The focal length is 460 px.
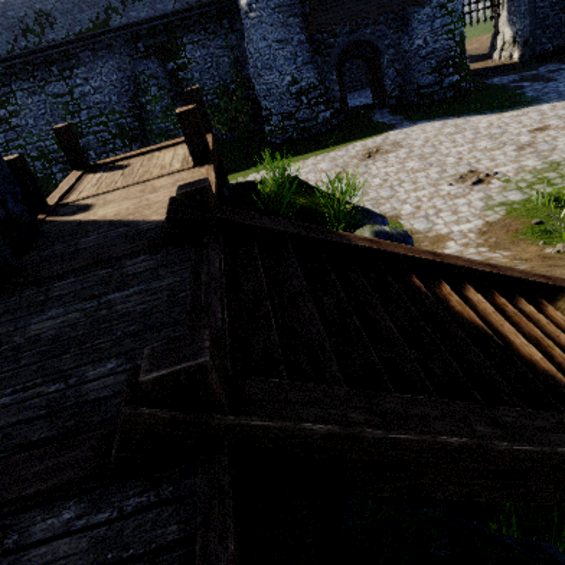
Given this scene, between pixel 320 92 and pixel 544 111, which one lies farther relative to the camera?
pixel 320 92

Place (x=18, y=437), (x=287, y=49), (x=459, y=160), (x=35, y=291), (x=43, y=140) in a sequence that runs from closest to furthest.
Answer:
(x=18, y=437)
(x=35, y=291)
(x=459, y=160)
(x=287, y=49)
(x=43, y=140)

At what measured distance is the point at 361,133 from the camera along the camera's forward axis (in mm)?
22574

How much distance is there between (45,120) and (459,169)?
2347 cm

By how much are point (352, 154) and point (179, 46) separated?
13565 millimetres

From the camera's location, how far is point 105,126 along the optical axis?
88.3 feet

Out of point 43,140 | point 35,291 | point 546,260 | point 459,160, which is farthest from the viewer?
point 43,140

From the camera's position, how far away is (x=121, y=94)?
26.2 meters

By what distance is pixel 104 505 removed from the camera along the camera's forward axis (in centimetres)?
254

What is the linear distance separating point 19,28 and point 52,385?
27.4 m

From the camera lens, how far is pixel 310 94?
23.8m

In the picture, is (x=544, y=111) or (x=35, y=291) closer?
(x=35, y=291)

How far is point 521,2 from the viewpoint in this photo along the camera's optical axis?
27854 millimetres

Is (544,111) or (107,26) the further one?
(107,26)

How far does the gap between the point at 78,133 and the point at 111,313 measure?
87.7 ft

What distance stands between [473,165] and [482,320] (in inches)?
457

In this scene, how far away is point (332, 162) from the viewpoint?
18945 mm

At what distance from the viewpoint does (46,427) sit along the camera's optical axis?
3.16 meters

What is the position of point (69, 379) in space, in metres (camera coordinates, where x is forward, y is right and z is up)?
(3.54, -1.58, -0.70)

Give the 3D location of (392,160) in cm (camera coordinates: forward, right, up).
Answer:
(1730, 426, 477)

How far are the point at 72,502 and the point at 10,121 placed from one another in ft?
97.2

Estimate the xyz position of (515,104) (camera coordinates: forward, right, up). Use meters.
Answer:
(20.57, 10.84, 8.37)

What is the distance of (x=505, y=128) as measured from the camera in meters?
17.3
